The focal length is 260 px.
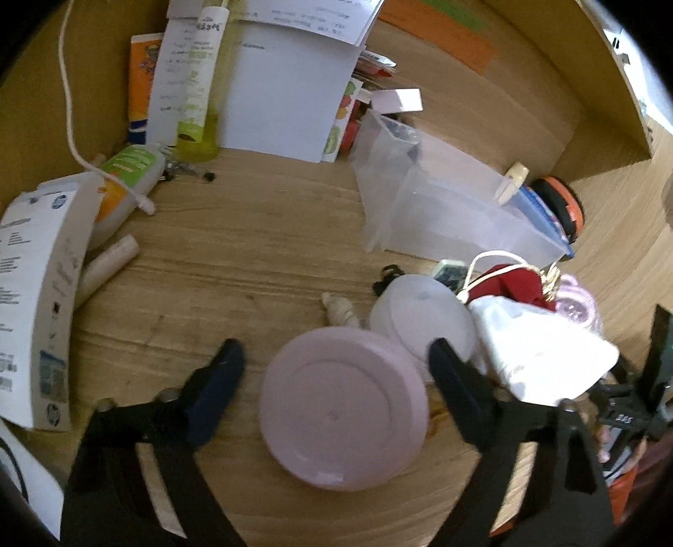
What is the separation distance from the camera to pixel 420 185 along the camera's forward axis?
0.156m

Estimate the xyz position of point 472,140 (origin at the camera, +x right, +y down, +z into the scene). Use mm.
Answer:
(256, -248, 395)

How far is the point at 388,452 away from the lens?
0.073 meters

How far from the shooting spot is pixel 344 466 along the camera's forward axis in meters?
0.072

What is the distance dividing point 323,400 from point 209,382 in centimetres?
4.2

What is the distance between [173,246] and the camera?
14.6cm

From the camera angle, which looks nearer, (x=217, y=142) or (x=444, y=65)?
(x=217, y=142)

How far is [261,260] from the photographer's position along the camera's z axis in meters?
0.163

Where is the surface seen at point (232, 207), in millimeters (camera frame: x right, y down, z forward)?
(-82, -51, 188)

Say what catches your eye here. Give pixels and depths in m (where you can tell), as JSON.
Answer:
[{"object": "clear plastic bin", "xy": [442, 211]}, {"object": "wooden desk", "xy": [261, 236], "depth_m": 0.178}]

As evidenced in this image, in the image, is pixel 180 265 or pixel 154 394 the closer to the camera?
pixel 154 394

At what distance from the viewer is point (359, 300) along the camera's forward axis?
0.168 meters

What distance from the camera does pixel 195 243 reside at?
15.4 cm

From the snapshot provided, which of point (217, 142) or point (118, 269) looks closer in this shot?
point (118, 269)

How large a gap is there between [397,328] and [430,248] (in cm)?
11.1

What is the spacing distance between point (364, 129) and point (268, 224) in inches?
6.19

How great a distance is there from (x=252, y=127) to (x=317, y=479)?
29.9 centimetres

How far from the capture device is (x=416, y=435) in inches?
2.97
